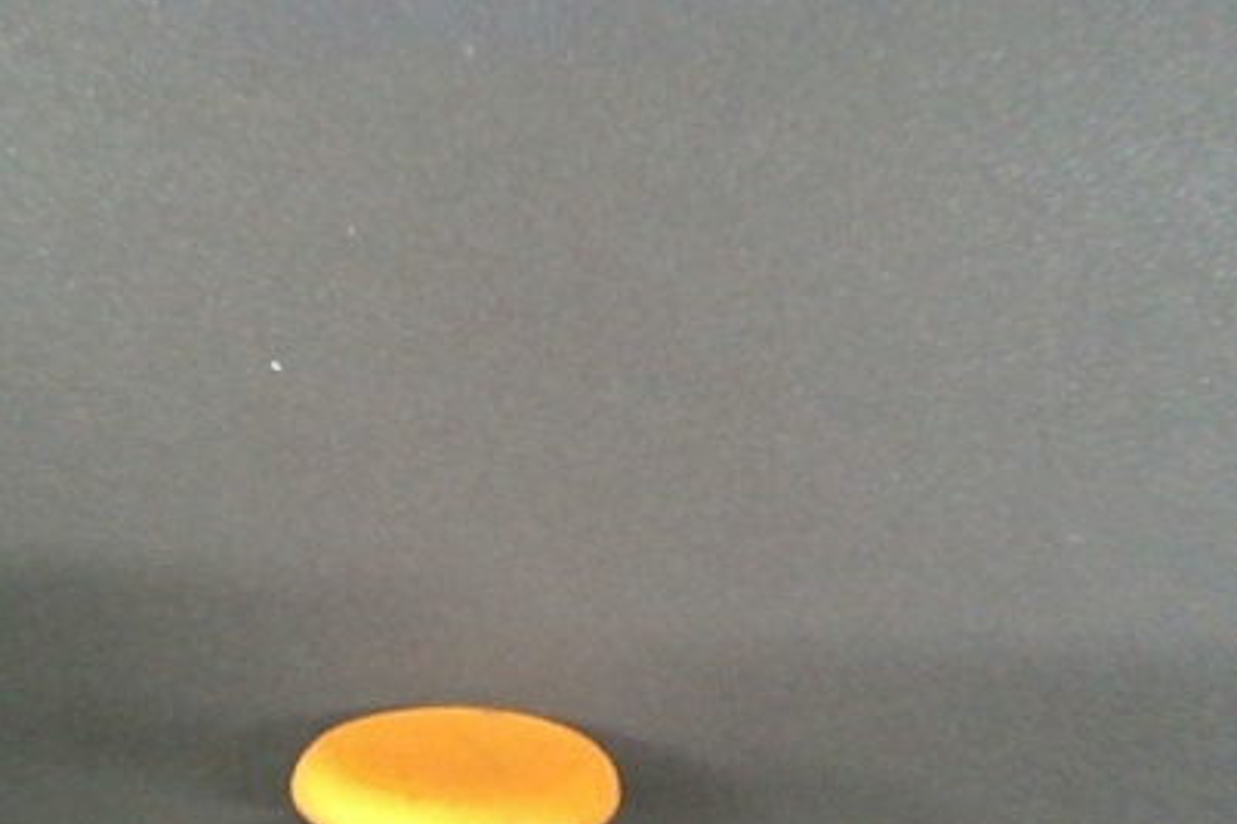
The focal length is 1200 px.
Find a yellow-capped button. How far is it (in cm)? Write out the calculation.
Position in the image: (458, 797)
Edge pixels: (294, 799), (618, 799)
Size in pixels = 618 - 294 = 324 px
Physical size: about 3.8 cm
Distance from the camera = focal length * physical size / size in pixels = 1200 * 3.8 / 324 = 14.1 cm
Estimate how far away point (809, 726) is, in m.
0.164
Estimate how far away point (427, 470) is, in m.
0.160
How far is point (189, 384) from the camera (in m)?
0.159
